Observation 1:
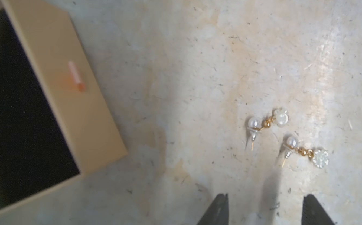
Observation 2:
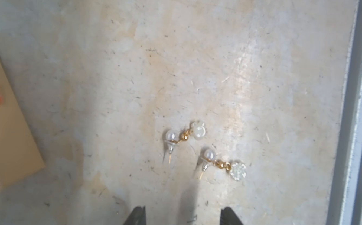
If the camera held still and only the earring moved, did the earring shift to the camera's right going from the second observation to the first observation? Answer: Yes
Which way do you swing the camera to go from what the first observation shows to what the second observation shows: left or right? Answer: Right
